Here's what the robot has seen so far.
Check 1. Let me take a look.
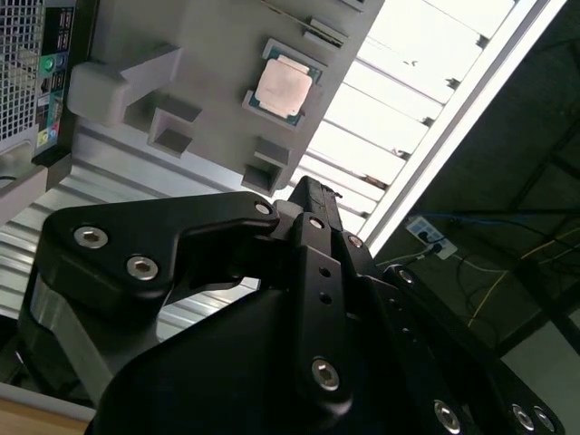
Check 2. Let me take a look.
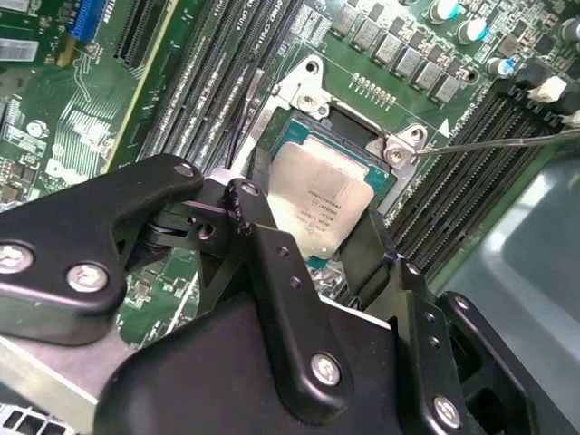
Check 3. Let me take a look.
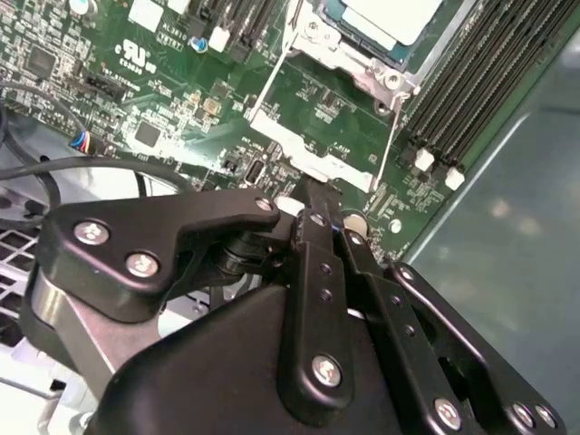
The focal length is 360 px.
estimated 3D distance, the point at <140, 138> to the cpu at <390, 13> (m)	0.139
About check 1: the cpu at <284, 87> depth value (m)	0.318
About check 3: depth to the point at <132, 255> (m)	0.070
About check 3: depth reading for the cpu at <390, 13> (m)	0.165
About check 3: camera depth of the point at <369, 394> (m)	0.071
